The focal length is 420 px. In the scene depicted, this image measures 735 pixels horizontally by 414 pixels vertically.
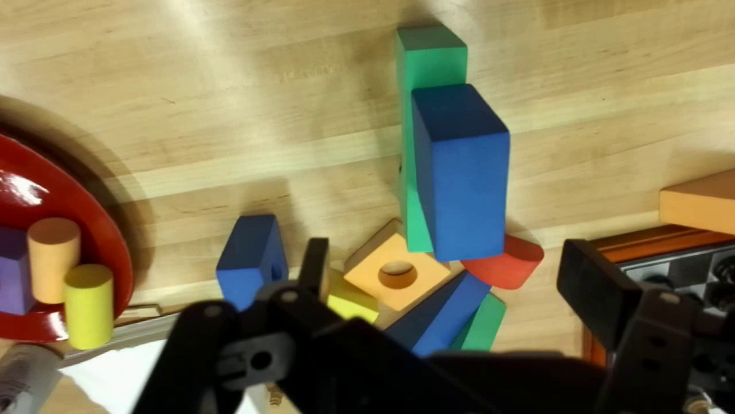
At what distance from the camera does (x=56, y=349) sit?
0.488m

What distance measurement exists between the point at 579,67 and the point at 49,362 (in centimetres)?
61.4

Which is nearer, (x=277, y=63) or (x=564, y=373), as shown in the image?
(x=564, y=373)

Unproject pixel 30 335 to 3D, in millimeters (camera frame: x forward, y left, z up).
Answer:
(440, 352, -134)

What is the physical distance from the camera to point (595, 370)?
9.1 centimetres

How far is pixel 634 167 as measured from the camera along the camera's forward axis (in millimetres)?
372

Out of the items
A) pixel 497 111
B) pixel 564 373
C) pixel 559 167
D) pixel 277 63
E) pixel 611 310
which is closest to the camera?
pixel 564 373

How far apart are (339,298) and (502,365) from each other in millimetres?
313

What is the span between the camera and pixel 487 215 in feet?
0.691

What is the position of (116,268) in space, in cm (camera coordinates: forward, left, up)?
(39.5, 23.6, -5.8)

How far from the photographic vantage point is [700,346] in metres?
0.110

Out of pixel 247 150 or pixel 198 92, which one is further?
pixel 247 150

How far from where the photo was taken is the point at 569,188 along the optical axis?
38.3 centimetres

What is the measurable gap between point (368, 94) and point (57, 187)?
275 millimetres

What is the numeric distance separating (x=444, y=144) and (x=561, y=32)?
0.622ft

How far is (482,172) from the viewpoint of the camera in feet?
0.645

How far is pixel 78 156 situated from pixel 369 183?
246 millimetres

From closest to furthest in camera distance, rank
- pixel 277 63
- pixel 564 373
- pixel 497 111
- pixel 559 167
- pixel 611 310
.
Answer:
1. pixel 564 373
2. pixel 611 310
3. pixel 277 63
4. pixel 497 111
5. pixel 559 167

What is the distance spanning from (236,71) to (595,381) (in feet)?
1.005

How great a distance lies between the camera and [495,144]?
188 millimetres

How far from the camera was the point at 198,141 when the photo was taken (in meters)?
0.348

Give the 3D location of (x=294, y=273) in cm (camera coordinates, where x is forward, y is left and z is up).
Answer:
(42.6, 7.4, -6.7)

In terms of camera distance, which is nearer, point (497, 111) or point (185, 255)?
point (497, 111)
